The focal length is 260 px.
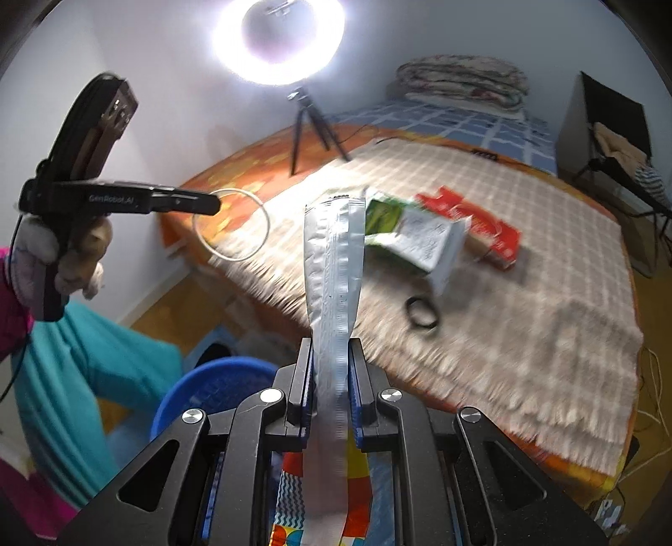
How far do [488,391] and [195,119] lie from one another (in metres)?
1.001

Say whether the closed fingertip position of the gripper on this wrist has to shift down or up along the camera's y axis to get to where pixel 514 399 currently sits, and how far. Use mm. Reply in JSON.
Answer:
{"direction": "down", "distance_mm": 76}

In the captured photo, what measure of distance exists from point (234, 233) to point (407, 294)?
0.305m

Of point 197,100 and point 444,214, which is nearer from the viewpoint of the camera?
point 444,214

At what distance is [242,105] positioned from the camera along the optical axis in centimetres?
75.7

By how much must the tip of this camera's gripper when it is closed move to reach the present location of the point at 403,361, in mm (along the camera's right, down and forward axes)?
(68, 42, 101)

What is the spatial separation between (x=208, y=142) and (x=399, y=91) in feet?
3.641

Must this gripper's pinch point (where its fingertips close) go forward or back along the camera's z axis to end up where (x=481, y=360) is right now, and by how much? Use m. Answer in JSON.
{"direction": "forward", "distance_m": 0.083}

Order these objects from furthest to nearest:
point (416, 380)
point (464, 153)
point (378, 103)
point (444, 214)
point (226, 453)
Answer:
point (378, 103) → point (464, 153) → point (444, 214) → point (416, 380) → point (226, 453)

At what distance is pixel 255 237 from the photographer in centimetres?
40.0

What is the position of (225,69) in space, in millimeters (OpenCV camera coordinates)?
(-371, -743, 631)

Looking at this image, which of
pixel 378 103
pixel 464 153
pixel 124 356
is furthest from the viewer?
pixel 378 103

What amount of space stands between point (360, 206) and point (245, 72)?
542 millimetres

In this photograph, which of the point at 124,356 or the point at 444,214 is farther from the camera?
the point at 124,356

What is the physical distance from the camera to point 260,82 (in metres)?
0.433

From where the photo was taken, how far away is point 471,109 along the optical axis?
98.8 cm

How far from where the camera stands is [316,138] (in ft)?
2.405

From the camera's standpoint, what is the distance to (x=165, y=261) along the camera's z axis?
31.60 inches

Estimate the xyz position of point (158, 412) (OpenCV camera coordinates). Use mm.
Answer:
(-241, 186, 267)

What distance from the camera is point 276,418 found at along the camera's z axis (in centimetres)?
7.0

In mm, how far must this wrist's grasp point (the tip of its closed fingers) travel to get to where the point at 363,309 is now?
151

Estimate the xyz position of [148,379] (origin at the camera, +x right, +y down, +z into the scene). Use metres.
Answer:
(-0.372, 0.204, 0.403)

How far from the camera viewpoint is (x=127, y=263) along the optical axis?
2.266ft

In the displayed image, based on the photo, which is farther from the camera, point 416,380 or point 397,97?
point 397,97

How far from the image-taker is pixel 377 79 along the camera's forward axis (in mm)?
1146

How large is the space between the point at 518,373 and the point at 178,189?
1.122ft

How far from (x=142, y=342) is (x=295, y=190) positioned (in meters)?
0.467
